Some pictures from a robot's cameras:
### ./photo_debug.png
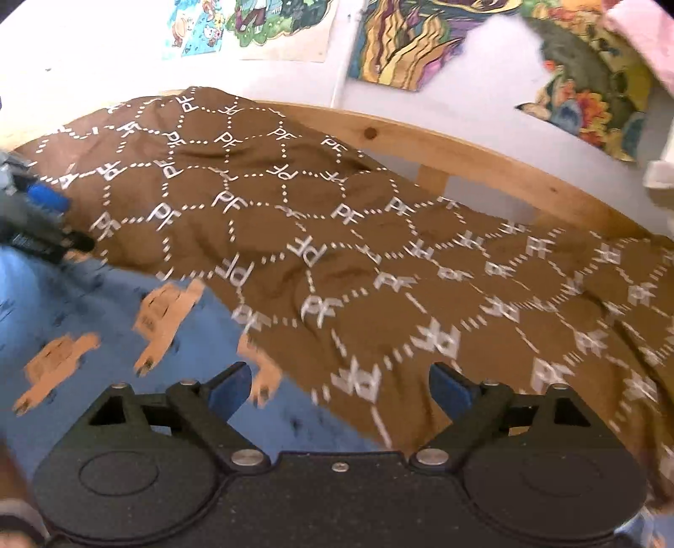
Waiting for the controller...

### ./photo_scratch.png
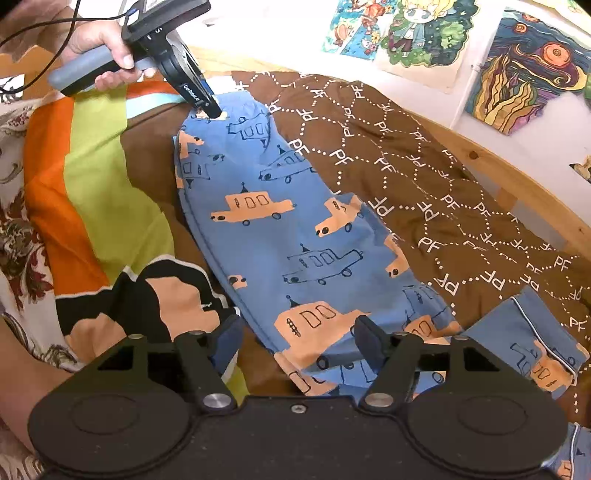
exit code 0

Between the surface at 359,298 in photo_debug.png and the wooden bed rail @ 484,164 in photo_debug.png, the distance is 0.295 meters.
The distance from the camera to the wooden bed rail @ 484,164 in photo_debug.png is 0.393 meters.
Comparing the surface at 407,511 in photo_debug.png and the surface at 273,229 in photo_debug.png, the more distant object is the surface at 273,229 in photo_debug.png.
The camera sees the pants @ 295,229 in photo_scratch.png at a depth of 0.309 meters.
